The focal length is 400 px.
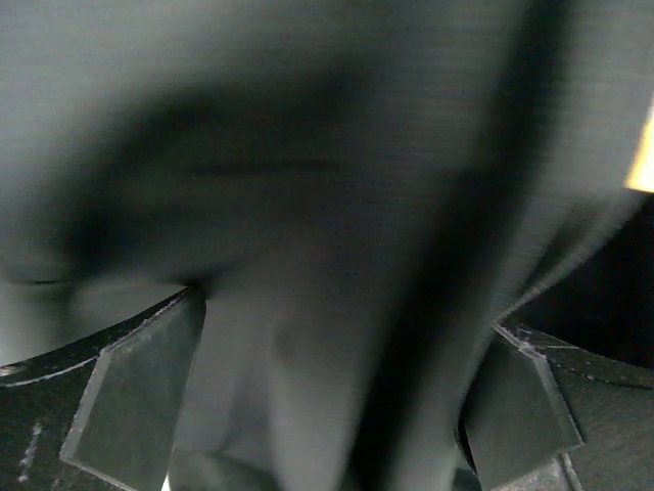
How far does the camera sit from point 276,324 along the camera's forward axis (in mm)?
130

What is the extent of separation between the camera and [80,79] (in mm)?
100

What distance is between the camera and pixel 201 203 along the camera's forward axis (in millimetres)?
115

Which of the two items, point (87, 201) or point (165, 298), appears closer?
point (87, 201)

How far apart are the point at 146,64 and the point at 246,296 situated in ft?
0.23

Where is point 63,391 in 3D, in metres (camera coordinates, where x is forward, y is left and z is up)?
(0.067, 0.045, -0.024)

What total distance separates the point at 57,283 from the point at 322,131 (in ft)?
0.34

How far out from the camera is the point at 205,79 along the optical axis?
9.7 centimetres

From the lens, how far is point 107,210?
4.64 inches

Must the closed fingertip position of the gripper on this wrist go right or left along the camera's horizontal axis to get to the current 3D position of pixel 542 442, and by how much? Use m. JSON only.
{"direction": "right", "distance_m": 0.043}

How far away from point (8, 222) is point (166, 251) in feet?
0.15

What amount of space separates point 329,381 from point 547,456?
2.78 inches

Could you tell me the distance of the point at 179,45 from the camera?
0.307ft

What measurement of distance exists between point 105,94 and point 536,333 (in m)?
0.12

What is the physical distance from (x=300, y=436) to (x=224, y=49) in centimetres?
12.9

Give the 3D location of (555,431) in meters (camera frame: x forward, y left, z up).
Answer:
(0.072, -0.041, -0.033)

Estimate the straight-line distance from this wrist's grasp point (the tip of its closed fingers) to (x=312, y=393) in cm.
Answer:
3.3

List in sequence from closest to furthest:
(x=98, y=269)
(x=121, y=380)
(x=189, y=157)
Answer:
(x=121, y=380)
(x=189, y=157)
(x=98, y=269)

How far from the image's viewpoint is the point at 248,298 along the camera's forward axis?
130mm

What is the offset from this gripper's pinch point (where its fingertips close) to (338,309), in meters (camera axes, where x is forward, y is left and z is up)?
(-0.029, -0.005, 0.001)

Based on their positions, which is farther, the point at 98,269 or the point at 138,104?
the point at 98,269

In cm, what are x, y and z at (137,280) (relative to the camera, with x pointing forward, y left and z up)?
(13.5, 6.5, -1.1)

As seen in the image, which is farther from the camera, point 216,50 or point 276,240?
point 276,240

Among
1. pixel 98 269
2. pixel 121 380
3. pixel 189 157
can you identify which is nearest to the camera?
pixel 121 380

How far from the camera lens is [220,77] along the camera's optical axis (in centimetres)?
9.6

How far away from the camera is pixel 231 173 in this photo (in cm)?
10.9

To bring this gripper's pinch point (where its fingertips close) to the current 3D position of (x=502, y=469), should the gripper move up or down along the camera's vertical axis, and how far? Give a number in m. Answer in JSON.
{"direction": "down", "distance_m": 0.033}
